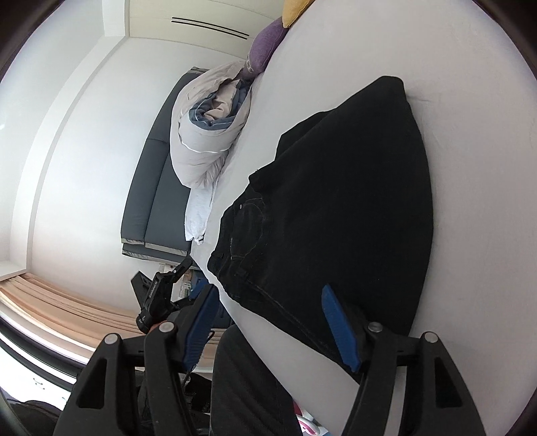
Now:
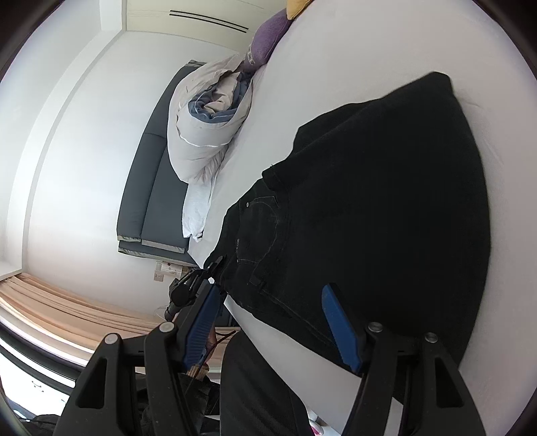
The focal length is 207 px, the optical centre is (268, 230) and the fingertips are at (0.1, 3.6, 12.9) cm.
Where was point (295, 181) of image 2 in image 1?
[277, 184]
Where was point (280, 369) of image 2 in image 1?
[269, 361]
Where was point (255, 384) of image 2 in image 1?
[246, 377]
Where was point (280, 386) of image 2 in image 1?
[268, 378]
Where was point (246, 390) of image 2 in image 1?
[238, 383]
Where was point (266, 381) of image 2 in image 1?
[256, 373]
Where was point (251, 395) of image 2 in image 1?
[243, 387]
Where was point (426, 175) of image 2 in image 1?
[382, 171]
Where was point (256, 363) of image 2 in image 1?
[247, 356]
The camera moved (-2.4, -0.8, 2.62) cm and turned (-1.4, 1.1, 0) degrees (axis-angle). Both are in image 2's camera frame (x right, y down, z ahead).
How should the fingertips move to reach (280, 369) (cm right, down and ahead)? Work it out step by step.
In image 1: (269, 361)
Lens distortion: too large to triangulate
Depth ~ 24.4 cm
Right of the camera ~ 1.6 cm
Down from the camera ~ 19.6 cm
Offset = (right, down, depth) - fingertips = (1.6, 19.6, 24.4) - (0.1, 3.6, 12.9) = (1.5, 16.0, 11.5) cm
Between the fingers? no
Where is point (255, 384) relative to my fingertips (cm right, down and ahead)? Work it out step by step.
In image 1: (246, 377)
Lens distortion: too large to triangulate
Depth ~ 26.3 cm
Right of the camera ~ -2.1 cm
Down from the camera ~ 24.7 cm
Offset = (right, down, depth) - fingertips = (-2.1, 24.7, 26.3) - (0.1, 3.6, 12.9) = (-2.2, 21.1, 13.4) cm
Between the fingers? no
